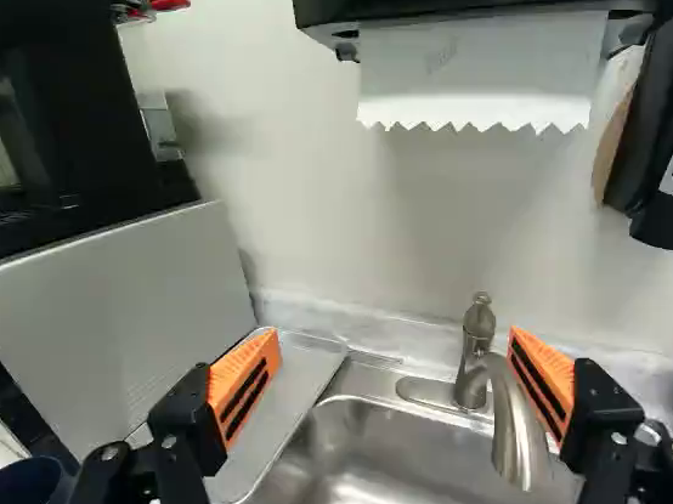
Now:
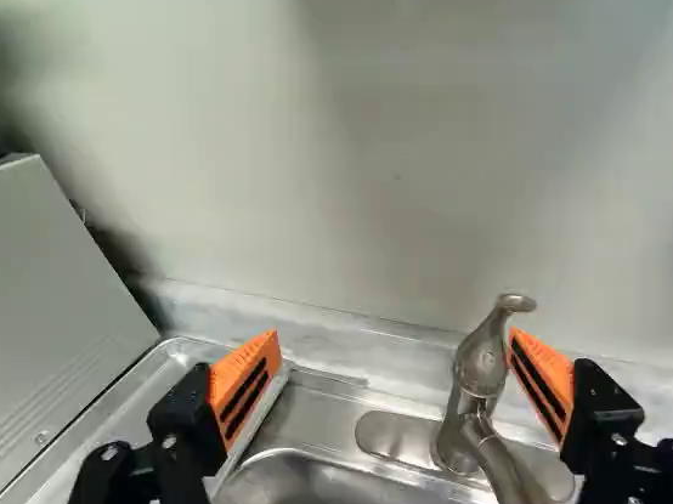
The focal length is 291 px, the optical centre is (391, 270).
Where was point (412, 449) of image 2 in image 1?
[436, 397]
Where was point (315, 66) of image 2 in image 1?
[390, 161]
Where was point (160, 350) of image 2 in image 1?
[256, 334]
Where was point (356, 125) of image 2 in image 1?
[409, 189]
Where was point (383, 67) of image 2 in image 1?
[425, 162]
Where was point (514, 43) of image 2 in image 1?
[490, 153]
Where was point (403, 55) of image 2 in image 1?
[436, 157]
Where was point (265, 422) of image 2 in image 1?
[333, 379]
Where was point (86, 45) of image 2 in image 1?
[261, 143]
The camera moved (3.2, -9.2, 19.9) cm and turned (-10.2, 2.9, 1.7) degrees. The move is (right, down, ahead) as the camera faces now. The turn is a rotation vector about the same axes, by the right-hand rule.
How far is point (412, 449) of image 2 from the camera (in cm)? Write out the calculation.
Match in image 1: (436, 397)
Lens distortion: small
Corrected for the turn = (436, 397) rotated by (10.2, -2.9, -1.7) degrees = (422, 338)
Parallax in y = 338 − 449 = -111 px
Pixels from centre = 338 − 270 = 68 px
Depth = (focal length × move down − pixels from centre × move ahead) ÷ parallax = (291 × (-9.2) − 68 × 19.9) ÷ (-111) = (-2677.2 − 1353.2) ÷ (-111) = -4030.4 ÷ (-111) = 36.3 cm
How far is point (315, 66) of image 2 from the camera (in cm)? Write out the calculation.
Match in image 1: (390, 161)
Lens distortion: small
Corrected for the turn = (390, 161) rotated by (10.2, -2.9, -1.7) degrees = (370, 97)
Parallax in x = 370 − 315 = 55 px
Pixels from centre = 370 − 391 = -21 px
Depth = (focal length × move right − pixels from centre × move ahead) ÷ parallax = (291 × 3.2 − (-21) × 19.9) ÷ 55 = (931.2 − (-417.9)) ÷ 55 = 1349.1 ÷ 55 = 24.5 cm
